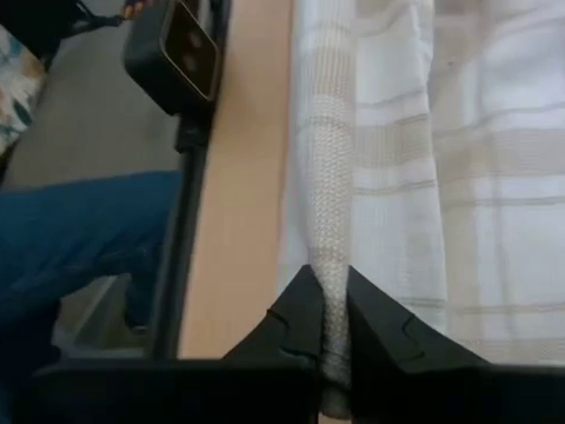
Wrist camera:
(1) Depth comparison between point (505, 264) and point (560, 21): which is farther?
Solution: Point (560, 21).
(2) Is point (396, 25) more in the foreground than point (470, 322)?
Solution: No.
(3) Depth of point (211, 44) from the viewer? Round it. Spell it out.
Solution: Twenty-three centimetres.
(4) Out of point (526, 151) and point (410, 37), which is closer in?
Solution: Point (526, 151).
